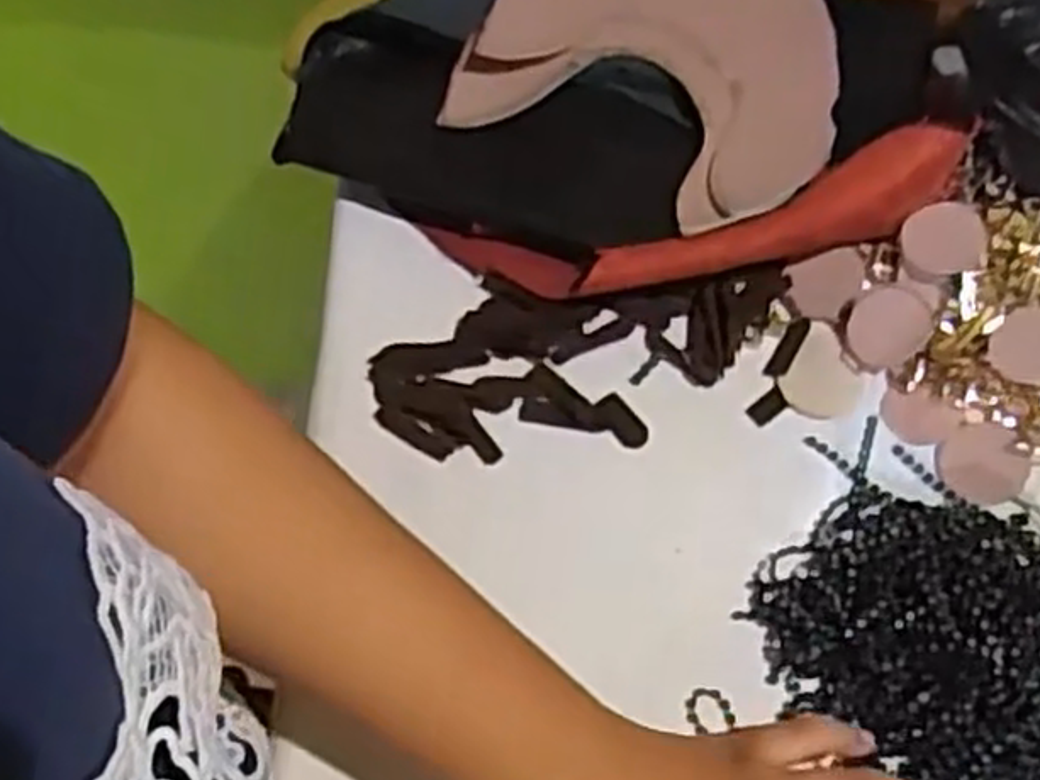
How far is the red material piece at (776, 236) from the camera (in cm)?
49.8
